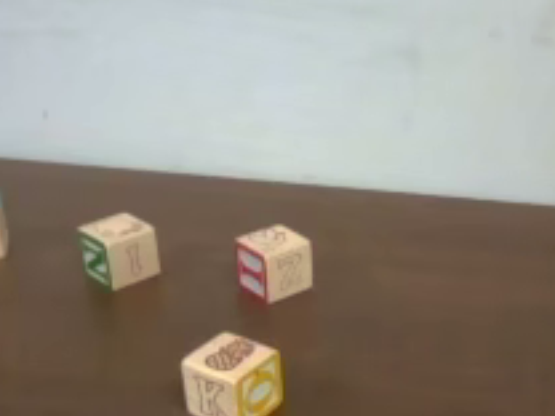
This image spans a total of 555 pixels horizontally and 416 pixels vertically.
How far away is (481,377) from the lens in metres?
0.419

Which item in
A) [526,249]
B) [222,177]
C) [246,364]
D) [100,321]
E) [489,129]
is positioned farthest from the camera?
[222,177]

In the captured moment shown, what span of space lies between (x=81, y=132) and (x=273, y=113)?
0.147 meters

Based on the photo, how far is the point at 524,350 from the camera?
44.1 centimetres

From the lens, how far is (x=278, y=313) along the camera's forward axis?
1.600 ft

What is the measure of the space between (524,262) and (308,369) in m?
0.175

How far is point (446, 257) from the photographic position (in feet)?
1.781

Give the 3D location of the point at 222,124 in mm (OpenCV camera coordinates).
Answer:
(-35, -59, 657)

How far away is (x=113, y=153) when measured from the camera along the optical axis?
2.269ft

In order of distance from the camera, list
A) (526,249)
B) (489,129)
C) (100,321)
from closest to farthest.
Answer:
(100,321) → (526,249) → (489,129)

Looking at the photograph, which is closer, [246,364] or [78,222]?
[246,364]

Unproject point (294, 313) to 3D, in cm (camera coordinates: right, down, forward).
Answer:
(1.1, 5.8, 48.7)

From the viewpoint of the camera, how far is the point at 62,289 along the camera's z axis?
0.520 meters

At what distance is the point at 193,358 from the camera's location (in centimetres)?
39.2

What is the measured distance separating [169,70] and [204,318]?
0.756 feet

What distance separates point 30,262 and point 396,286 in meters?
0.215

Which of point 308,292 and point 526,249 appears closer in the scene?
point 308,292

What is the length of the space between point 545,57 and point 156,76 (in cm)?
27.3

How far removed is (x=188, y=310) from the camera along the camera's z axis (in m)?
0.492

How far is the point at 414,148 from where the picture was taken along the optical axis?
2.043 ft

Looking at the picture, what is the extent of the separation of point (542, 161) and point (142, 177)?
29.1 cm

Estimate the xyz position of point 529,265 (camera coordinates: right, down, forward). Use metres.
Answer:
(0.157, 0.035, 0.527)

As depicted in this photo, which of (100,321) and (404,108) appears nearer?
(100,321)
